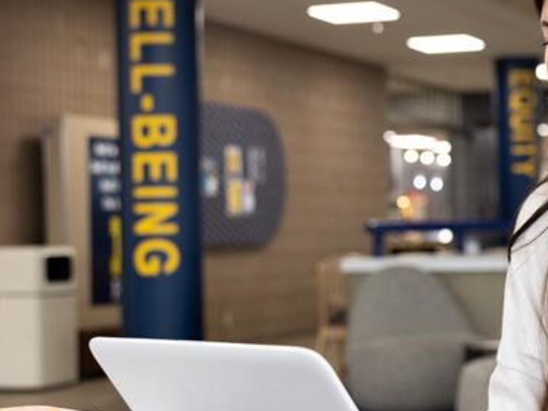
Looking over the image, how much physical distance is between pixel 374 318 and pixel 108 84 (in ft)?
13.4

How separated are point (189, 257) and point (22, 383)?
1.49 m

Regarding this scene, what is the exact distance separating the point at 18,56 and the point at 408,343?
13.5ft

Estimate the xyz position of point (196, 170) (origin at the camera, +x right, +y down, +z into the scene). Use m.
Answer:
(-0.49, -0.22, 8.81)

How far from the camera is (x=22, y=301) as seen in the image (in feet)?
30.6

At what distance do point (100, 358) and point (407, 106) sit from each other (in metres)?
18.8

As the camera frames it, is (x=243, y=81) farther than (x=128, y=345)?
Yes

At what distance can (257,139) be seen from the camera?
1332cm

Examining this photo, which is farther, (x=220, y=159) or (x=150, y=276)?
(x=220, y=159)

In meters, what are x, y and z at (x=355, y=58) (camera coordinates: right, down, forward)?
(0.93, -1.67, 15.71)

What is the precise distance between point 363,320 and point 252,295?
532 cm

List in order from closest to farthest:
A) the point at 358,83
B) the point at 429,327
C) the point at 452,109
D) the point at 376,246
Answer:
the point at 429,327 < the point at 376,246 < the point at 358,83 < the point at 452,109

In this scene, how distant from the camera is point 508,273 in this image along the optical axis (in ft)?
6.19

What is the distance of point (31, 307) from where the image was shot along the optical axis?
9.30 meters

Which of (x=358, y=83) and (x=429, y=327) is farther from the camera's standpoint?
(x=358, y=83)

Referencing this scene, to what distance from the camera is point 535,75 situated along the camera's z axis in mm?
15891

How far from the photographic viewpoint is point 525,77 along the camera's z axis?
1558 centimetres

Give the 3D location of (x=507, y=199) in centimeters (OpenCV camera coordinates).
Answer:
(265, -7, 1565)

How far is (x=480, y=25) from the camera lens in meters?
13.3

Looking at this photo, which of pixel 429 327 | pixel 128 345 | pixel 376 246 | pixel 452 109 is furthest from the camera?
pixel 452 109

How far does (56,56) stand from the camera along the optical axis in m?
10.6

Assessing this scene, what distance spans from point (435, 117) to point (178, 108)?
1222cm

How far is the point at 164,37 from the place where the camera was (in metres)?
8.62
